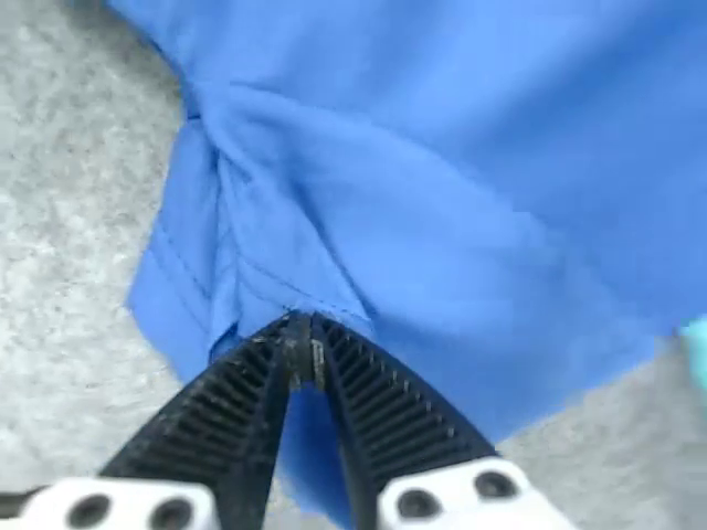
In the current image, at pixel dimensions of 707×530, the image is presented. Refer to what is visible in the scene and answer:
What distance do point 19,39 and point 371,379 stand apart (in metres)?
0.107

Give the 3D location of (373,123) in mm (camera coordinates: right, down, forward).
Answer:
(6, -32, 119)

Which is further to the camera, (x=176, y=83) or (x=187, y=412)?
(x=176, y=83)

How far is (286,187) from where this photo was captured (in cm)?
12.1

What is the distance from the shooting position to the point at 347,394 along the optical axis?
0.331 ft

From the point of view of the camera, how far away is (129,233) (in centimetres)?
12.6

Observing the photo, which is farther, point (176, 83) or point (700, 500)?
point (700, 500)

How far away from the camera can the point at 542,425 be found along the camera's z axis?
0.531 feet

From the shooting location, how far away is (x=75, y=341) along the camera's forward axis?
5.22 inches

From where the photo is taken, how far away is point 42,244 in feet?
0.407

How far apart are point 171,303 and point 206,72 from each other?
0.055m

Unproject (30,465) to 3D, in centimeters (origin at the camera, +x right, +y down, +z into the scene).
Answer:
(-8.9, 5.8, 14.1)

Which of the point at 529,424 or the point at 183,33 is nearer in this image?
the point at 183,33

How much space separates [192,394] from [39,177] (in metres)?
0.066

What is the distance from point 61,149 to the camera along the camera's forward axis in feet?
0.387

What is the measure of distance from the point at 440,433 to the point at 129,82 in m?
0.101

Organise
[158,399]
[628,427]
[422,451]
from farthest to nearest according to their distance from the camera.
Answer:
[628,427]
[158,399]
[422,451]

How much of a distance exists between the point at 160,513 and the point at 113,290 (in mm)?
73

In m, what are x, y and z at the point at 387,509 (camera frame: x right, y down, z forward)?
(0.006, 0.036, 0.073)

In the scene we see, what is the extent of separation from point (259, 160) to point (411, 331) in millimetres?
59

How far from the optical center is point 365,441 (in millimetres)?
89

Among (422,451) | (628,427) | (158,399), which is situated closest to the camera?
(422,451)

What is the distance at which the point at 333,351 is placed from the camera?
11.2 cm
